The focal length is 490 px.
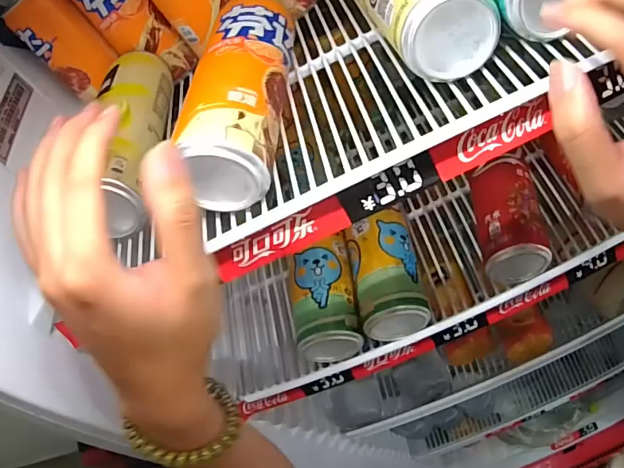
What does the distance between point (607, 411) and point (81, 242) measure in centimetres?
125.3

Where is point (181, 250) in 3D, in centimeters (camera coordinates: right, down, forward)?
(-5.5, 0.7, 20.1)

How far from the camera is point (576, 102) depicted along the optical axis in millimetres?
176

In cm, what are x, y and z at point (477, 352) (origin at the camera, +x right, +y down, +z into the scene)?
(21.3, 15.5, 59.4)

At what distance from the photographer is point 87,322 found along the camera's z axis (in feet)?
0.632

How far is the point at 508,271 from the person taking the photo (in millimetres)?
374

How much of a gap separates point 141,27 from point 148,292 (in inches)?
9.50

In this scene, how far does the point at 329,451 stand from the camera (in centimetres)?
60.3

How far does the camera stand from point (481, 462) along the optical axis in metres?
1.089

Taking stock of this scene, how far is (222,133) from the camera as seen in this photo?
0.229 meters

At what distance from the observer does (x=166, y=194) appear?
19.4 centimetres

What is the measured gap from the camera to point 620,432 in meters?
0.997

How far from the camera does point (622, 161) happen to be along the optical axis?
0.179 meters

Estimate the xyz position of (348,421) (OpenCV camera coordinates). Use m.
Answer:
(0.047, 0.240, 0.594)
